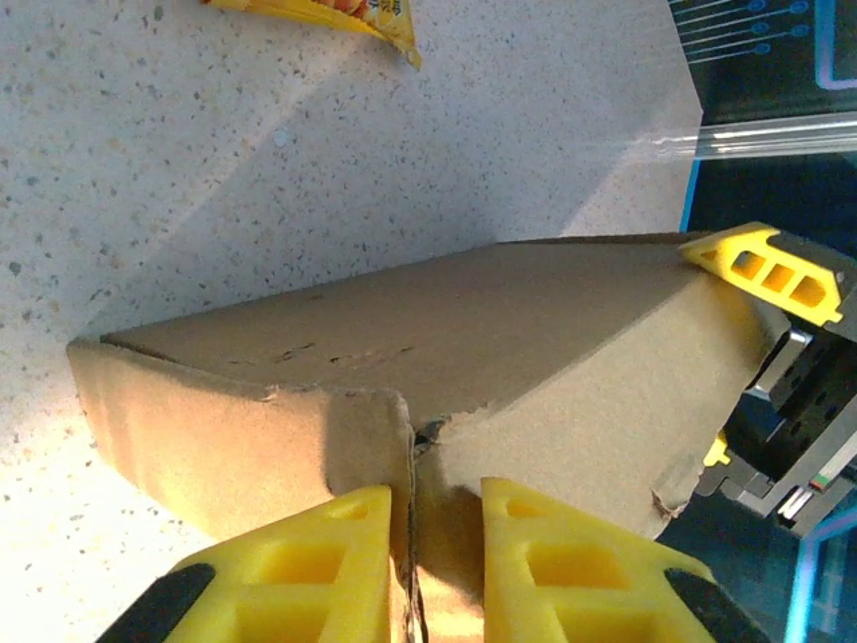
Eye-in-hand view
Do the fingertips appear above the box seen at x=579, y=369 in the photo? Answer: No.
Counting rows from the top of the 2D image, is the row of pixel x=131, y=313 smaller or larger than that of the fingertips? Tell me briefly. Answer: The row number is smaller for pixel x=131, y=313.
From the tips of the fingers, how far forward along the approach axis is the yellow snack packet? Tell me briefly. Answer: The yellow snack packet: 22.3 cm.
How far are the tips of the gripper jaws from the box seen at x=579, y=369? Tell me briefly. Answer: The gap is 5.5 cm.
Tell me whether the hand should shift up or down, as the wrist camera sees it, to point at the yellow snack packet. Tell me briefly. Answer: The gripper should go up.
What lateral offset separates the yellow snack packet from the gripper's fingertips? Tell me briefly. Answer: That's 2.7 cm left.
